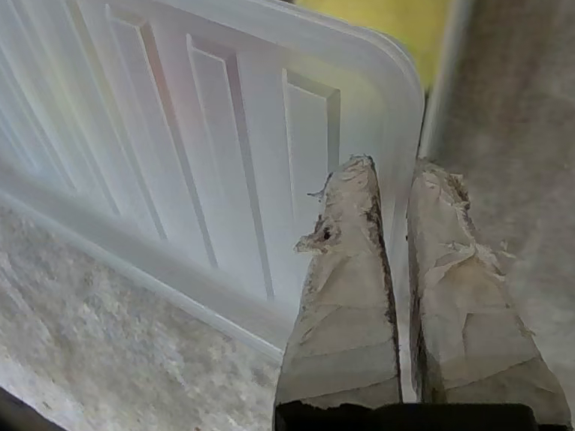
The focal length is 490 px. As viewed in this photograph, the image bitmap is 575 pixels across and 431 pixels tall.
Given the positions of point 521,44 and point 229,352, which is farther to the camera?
point 229,352

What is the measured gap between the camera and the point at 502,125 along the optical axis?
235 mm

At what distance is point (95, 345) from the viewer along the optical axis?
0.662m

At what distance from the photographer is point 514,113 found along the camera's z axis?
0.751 feet

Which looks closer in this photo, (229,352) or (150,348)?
(229,352)

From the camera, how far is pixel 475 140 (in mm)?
246

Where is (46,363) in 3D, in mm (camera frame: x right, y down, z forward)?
(-366, 227, 807)

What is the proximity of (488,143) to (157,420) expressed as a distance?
61.9 cm

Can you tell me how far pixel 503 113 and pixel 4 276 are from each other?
683 mm

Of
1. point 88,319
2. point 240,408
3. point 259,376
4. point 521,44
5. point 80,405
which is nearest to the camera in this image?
point 521,44

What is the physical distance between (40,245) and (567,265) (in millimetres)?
546

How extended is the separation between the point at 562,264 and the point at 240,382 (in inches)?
13.99

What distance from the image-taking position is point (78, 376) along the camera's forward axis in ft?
2.512

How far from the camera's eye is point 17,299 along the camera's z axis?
718 millimetres

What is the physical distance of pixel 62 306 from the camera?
64.8 centimetres

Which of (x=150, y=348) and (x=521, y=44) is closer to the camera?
(x=521, y=44)

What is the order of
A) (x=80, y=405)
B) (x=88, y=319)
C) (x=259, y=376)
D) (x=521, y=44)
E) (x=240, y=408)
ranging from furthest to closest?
(x=80, y=405) → (x=88, y=319) → (x=240, y=408) → (x=259, y=376) → (x=521, y=44)

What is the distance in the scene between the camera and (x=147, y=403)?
26.65 inches

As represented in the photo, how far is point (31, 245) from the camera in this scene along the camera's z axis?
60.2 cm

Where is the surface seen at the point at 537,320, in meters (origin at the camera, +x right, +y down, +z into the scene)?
(0.152, 0.064, 0.281)

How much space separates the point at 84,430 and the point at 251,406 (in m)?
0.513

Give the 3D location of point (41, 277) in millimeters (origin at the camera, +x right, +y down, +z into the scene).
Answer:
(-293, 75, 631)

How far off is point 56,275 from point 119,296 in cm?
10.8
